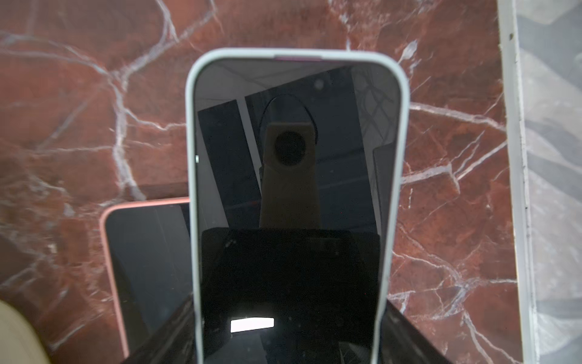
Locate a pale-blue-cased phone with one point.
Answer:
(289, 158)

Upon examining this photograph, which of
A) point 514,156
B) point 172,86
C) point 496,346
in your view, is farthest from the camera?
point 496,346

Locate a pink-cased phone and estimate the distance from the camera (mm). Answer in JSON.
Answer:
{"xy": [148, 252], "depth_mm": 146}

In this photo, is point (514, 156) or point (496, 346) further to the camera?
point (496, 346)

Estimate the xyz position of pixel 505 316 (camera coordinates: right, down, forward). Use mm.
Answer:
(189, 106, 174)

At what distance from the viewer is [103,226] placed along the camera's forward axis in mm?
139

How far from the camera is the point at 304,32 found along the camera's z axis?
13.5cm

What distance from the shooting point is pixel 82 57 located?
130 mm

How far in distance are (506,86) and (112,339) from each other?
342mm

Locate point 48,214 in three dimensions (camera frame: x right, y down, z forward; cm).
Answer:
(-16.5, 2.0, 14.2)

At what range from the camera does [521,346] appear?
0.587 ft

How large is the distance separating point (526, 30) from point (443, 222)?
0.140 m

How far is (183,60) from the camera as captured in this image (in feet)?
0.439

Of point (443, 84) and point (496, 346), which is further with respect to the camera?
point (496, 346)

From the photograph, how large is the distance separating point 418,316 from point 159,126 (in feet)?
0.792

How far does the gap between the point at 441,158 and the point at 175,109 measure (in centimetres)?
19.3

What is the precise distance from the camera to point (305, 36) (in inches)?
5.34

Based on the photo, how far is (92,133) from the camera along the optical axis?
0.449 feet

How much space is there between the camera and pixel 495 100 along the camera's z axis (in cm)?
14.9
